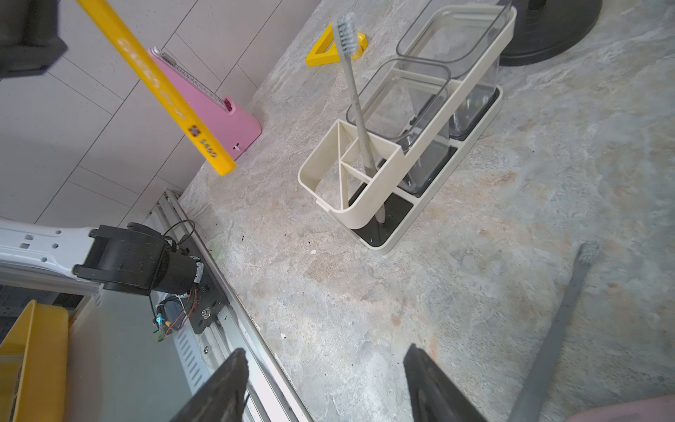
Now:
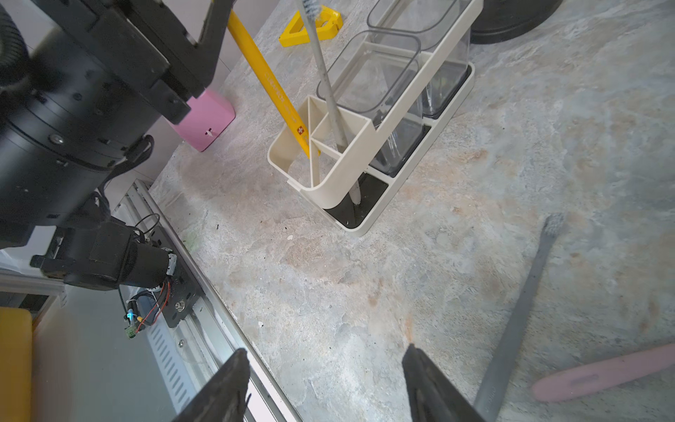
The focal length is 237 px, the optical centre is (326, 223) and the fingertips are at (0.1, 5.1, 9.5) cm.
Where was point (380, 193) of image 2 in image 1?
[405, 213]
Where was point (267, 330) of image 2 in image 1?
[289, 343]
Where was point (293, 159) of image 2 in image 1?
[320, 178]
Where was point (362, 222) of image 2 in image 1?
[386, 241]
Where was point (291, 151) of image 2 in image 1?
[319, 171]
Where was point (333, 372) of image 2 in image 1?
[355, 390]
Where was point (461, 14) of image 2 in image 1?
[491, 45]
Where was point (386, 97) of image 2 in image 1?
[416, 124]
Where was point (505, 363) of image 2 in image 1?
[536, 394]
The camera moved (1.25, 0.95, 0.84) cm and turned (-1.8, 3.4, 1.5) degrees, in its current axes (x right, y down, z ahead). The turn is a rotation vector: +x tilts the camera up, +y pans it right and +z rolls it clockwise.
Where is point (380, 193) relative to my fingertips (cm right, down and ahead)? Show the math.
Same point in image 1: (405, 213)
Lens distortion: small, but non-square pixels can throw off triangulation
Depth by eye ≈ 27.6 cm
Right of the camera ≈ 6.3 cm
Down from the camera ≈ -3.2 cm
Offset = (right, down, depth) − fingertips = (6.3, -3.2, 27.6) − (0.1, 5.1, 9.5) = (6.2, -8.3, 18.1) cm
Would closing now pinch that exact spot? no
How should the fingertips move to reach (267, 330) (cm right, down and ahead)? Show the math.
Same point in image 1: (289, 343)
Lens distortion: small
With the camera's turn undone = (289, 343) rotated by (1.8, -3.4, -1.5) degrees = (278, 336)
Disparity in x = 278 − 267 = 11 px
Pixels from centre = 278 − 326 = -48 px
Depth = (focal length × move right − pixels from centre × move ahead) ÷ disparity = (237 × 1.25 − (-48) × 0.84) ÷ 11 = (296.25 − (-40.32)) ÷ 11 = 336.57 ÷ 11 = 30.6 cm
Right of the camera ≈ -7.7 cm
Down from the camera ≈ 12.8 cm
Offset = (right, down, depth) − fingertips = (-7.7, 12.8, 30.6) − (0.1, 5.1, 9.5) = (-7.8, 7.7, 21.1) cm
Would closing now pinch that exact spot? no
